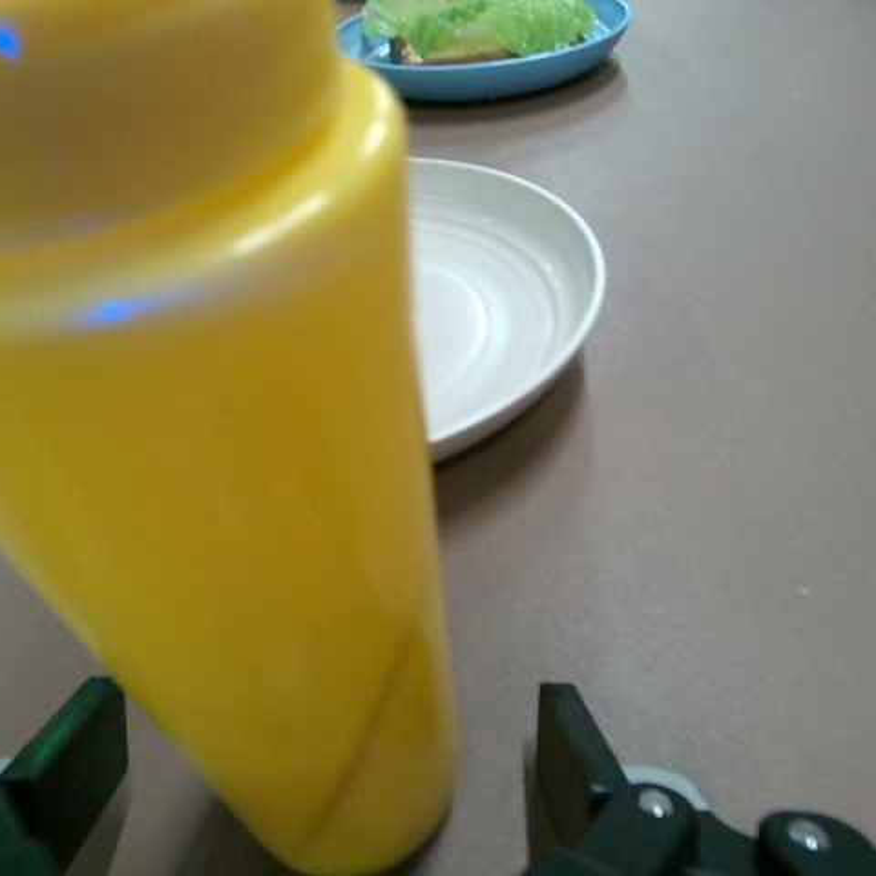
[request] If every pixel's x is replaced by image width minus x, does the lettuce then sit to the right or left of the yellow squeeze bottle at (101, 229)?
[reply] Left.
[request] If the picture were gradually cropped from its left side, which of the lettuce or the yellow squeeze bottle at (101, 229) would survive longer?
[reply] The lettuce.
